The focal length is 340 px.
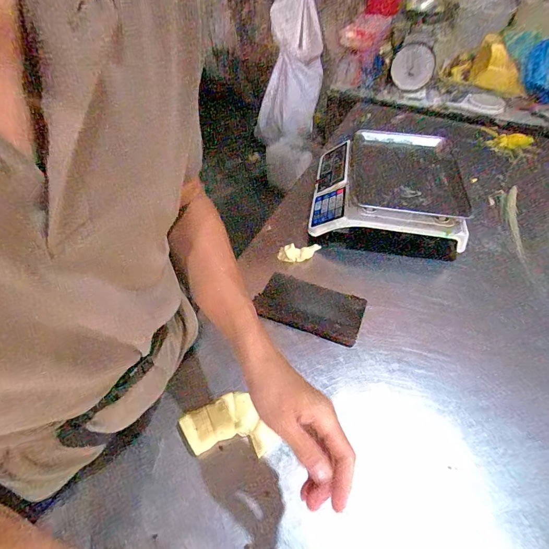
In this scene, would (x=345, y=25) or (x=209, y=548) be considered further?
(x=345, y=25)

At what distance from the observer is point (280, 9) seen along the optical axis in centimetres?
206.1

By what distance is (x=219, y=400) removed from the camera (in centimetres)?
50.8

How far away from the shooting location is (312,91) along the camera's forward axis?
6.739 feet

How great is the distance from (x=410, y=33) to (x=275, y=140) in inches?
37.02

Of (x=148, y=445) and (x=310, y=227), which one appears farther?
(x=310, y=227)

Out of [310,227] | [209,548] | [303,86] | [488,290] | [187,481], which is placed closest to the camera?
[209,548]

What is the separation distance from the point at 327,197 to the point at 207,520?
24.93 inches

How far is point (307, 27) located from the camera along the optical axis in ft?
6.625

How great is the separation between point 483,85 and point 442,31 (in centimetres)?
28.9

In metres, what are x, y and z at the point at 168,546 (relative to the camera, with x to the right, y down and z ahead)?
(-0.132, 0.338, 0.420)

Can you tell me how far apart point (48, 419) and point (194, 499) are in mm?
259

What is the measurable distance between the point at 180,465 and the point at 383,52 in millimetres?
1656

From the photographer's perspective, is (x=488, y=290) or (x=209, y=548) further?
(x=488, y=290)

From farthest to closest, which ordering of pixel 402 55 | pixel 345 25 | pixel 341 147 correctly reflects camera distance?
pixel 345 25 → pixel 402 55 → pixel 341 147

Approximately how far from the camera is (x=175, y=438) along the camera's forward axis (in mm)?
500

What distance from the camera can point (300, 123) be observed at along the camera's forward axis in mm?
2078

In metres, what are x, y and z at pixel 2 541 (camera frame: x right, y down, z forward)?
(-0.218, 0.214, 0.271)

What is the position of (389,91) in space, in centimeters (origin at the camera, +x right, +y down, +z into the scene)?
(49.1, -78.5, 145.0)

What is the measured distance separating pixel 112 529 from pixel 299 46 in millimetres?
2409

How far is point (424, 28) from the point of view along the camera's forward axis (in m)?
1.437

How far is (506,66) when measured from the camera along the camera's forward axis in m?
1.389

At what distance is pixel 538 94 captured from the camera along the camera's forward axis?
124.8cm
